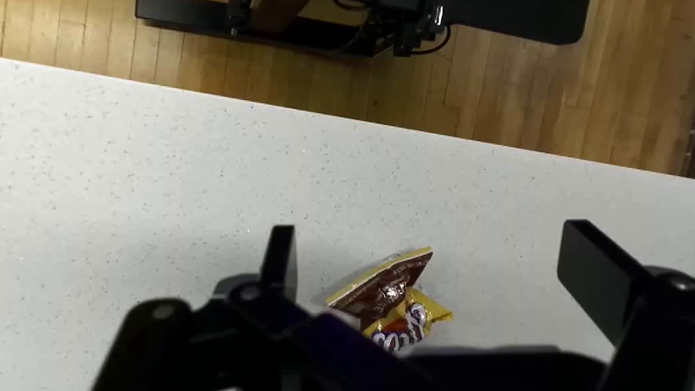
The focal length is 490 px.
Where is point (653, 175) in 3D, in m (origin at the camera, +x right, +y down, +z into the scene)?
(0.395, -0.027, 0.645)

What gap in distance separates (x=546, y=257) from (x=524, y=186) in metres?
0.10

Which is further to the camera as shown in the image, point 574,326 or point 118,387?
point 574,326

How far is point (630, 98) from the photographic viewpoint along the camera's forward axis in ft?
5.47

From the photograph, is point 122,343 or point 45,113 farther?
point 45,113

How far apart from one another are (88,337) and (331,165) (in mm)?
301

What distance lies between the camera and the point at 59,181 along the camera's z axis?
1.501ft

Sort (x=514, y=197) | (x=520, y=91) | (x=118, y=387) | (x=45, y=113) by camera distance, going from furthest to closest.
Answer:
1. (x=520, y=91)
2. (x=514, y=197)
3. (x=45, y=113)
4. (x=118, y=387)

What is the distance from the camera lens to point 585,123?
5.360 feet

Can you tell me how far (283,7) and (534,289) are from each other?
647 mm

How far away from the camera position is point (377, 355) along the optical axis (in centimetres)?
8.6

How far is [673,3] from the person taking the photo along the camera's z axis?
5.433 ft

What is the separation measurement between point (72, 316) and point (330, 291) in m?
0.26

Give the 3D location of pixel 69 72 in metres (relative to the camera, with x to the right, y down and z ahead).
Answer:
(-0.257, -0.114, 0.445)

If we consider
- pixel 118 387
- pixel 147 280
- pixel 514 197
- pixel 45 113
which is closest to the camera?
pixel 118 387

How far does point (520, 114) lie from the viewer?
156.3 cm

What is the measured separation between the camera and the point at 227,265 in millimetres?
514

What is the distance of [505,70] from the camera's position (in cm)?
152.3

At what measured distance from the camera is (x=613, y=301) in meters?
0.13

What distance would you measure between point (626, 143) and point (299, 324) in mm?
1868

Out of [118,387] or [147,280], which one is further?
[147,280]

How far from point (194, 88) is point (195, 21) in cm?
17.3

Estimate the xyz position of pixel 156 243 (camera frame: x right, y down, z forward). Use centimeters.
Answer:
(-19.3, 4.8, 49.1)
